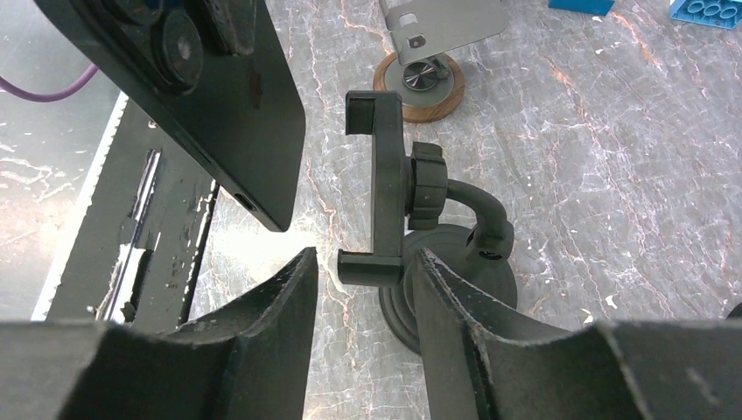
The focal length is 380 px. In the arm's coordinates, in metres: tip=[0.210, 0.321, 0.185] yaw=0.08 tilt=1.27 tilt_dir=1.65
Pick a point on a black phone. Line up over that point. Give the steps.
Black phone: pixel (189, 52)
Spot straight below the gripper: (365, 253)
Offset right in the image ~ -0.041 m
Offset up in the image ~ 0.028 m
Image right, in the arm's axes = (cos(yaw), sin(yaw)) = (cos(0.08), sin(0.08)) = (0.997, 0.080)
Image up, in the arm's axes = (-sin(yaw), cos(yaw)) = (-0.080, 0.997)
Move = offset right * image right + offset up * image up = -0.041 * (0.997, 0.080) + 0.028 * (-0.080, 0.997) = (-0.043, 0.025) m
Target = tip + move = (0.210, 0.321) + (-0.043, 0.025) = (0.167, 0.346) m
Distance to move = sqrt((-0.043)**2 + 0.025**2) = 0.050 m
Lined up to begin with (within 0.02 m)? 0.050 >= 0.02, so no
